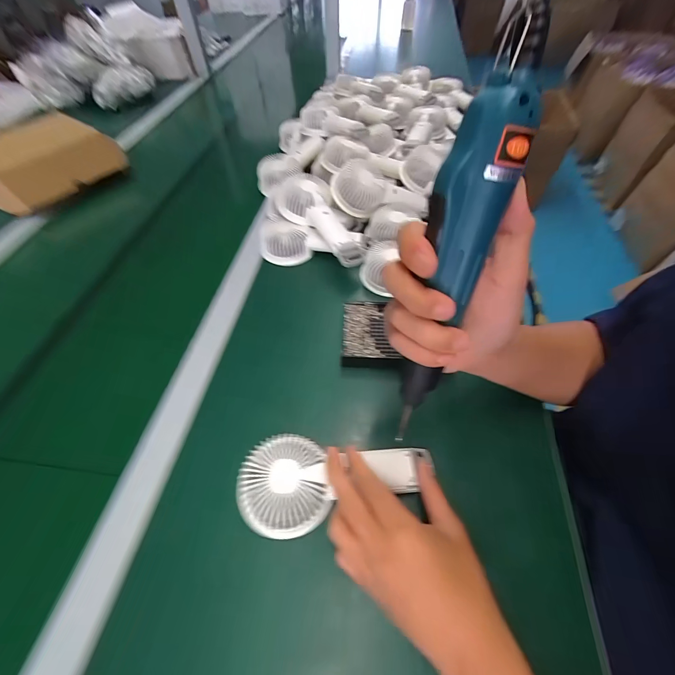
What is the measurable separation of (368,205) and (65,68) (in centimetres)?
89.2

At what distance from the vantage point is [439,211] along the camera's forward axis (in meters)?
0.167

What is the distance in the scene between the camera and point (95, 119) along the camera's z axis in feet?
2.822

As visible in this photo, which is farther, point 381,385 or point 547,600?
point 381,385

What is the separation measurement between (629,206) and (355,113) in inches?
63.63

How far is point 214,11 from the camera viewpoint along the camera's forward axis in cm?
141.1

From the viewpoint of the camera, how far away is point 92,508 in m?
0.422

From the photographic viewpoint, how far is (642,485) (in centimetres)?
26.5

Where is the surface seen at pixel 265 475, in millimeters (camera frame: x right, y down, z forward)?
(-64, 123, 273)

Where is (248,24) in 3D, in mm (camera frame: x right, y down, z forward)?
(-404, -1414, 1380)

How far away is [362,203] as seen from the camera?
496 mm

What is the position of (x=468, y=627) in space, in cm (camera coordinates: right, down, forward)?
(8.8, 19.5, 20.6)

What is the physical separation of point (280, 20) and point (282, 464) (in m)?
1.845

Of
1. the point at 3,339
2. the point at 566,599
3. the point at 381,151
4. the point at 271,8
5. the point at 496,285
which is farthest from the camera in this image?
the point at 271,8

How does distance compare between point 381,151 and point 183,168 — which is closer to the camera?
point 381,151

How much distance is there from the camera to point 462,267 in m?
0.180

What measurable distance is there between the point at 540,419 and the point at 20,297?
3.071 feet

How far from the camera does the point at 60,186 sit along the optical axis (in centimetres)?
65.7

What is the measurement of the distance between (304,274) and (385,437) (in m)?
0.275

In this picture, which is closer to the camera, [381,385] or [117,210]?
[381,385]

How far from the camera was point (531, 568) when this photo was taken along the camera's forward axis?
0.871ft

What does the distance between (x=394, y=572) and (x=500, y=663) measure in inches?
3.11

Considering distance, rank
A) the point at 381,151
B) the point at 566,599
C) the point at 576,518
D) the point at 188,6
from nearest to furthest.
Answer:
the point at 566,599, the point at 576,518, the point at 381,151, the point at 188,6
